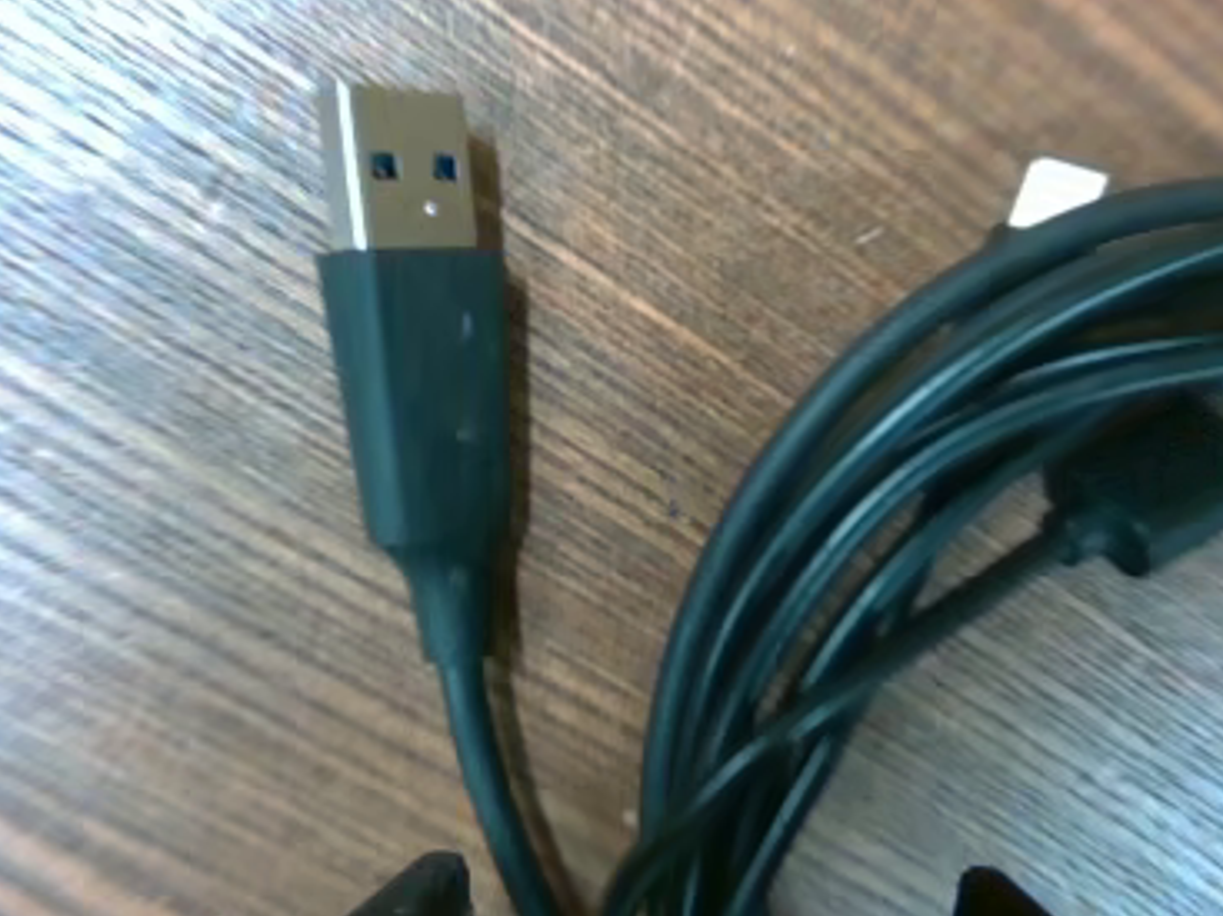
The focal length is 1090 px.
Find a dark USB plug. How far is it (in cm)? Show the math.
Pixel: (414, 308)
Endpoints: (396, 89), (440, 661)
Size in the image = √((440 - 396)² + (661 - 89)²) = 574 px
True size ≈ 4.9 cm
Distance = focal length · true size / size in the image = 1090 · 4.9 / 574 = 9.3 cm
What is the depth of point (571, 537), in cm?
10.6
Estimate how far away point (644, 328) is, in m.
0.104
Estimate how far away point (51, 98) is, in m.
0.094
